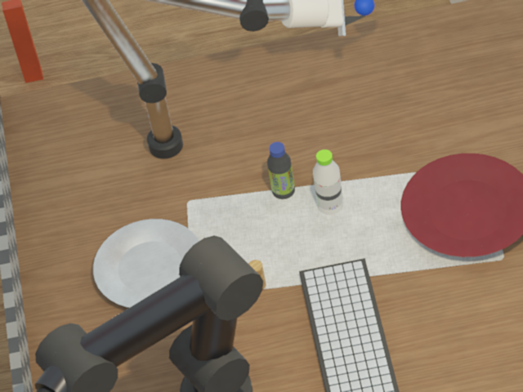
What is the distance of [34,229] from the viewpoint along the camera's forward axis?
11.446ft

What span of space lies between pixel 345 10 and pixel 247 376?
193.6 cm

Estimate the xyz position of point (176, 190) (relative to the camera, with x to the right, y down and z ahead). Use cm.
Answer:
(-17.3, -1.1, 351.3)

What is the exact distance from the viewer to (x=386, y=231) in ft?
11.11

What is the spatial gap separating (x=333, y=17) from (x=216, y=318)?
0.69 meters

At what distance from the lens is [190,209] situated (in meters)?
3.48

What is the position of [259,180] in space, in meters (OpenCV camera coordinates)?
(-0.004, -0.031, 3.505)

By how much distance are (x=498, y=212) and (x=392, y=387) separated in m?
0.46

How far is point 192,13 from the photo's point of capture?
4.88m

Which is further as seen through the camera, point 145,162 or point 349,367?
point 145,162

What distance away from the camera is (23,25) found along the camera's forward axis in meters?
4.61

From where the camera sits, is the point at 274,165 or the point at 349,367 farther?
the point at 274,165

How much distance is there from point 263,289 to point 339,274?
149mm

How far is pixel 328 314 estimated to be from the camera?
10.680 feet

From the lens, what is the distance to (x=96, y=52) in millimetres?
4826

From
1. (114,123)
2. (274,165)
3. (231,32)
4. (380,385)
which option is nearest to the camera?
(380,385)

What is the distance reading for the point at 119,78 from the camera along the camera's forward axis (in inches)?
146.90
